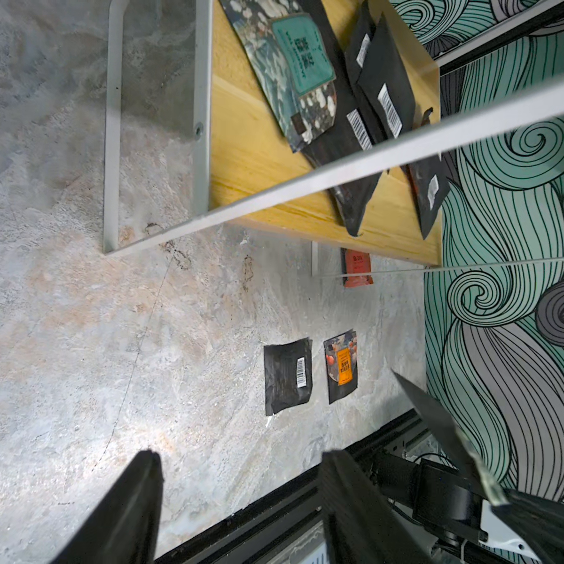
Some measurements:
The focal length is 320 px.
**At what distance from the camera does the black tea bag at (286, 359) appear in centimeters? Number only.**
40.2

**Can you see if the black tea bag at (286, 359) is left of the fingertips?**
nope

